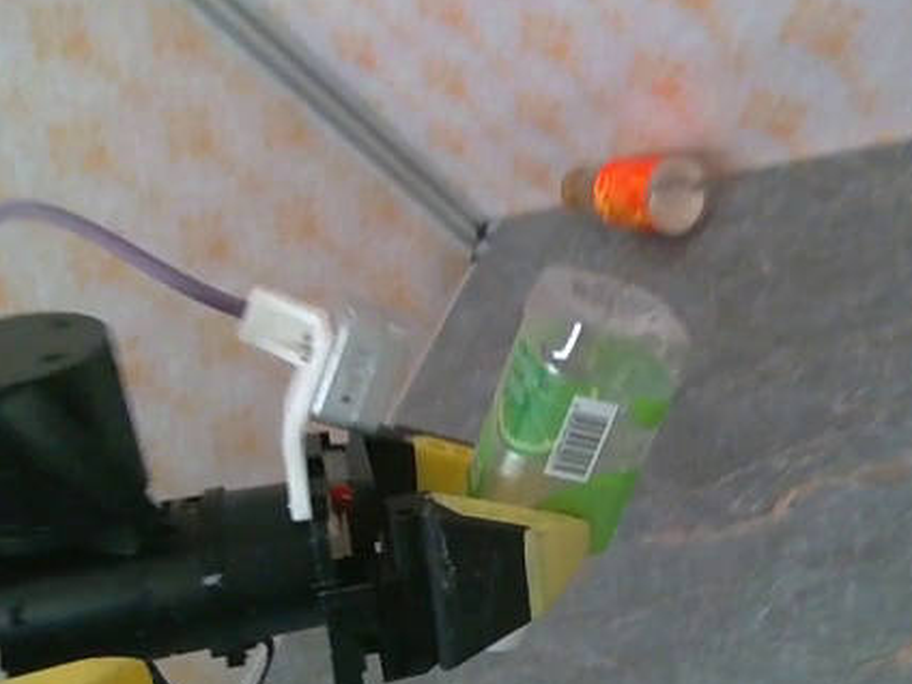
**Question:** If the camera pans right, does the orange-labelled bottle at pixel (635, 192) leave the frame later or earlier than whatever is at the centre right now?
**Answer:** later

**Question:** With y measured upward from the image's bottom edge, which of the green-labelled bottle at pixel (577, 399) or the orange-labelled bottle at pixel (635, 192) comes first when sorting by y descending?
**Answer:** the orange-labelled bottle

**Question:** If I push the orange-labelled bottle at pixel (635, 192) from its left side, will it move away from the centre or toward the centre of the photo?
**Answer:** away from the centre

